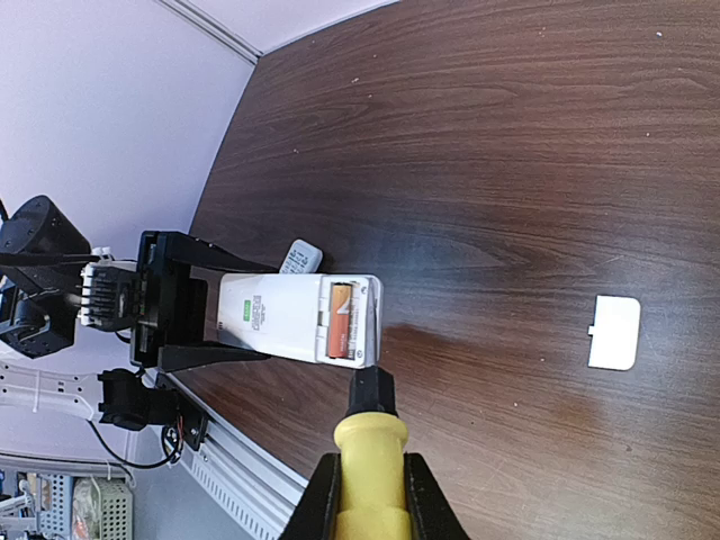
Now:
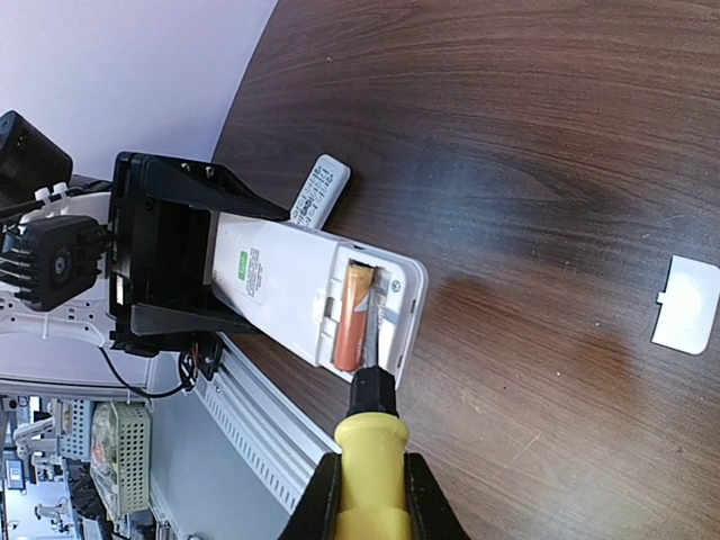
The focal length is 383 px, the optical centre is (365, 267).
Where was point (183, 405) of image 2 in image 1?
[168, 479]
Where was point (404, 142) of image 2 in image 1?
[368, 226]
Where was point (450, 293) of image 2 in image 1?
[417, 350]
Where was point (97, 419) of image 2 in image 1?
[77, 494]
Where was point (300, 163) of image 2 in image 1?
[276, 247]
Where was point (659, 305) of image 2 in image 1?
[590, 336]
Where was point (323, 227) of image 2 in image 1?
hidden
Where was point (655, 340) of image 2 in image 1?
[591, 364]
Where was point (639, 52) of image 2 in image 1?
[561, 133]
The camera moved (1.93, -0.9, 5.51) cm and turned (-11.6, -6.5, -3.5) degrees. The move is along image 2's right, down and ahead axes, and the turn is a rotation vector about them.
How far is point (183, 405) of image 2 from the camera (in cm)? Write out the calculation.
Match in image 1: (168, 479)
Lens distortion: too large to triangulate
Estimated depth ≈ 58.9 cm
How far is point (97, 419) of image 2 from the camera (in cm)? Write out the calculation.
Match in image 1: (77, 494)
Lens distortion: too large to triangulate
Estimated depth ≈ 65.5 cm
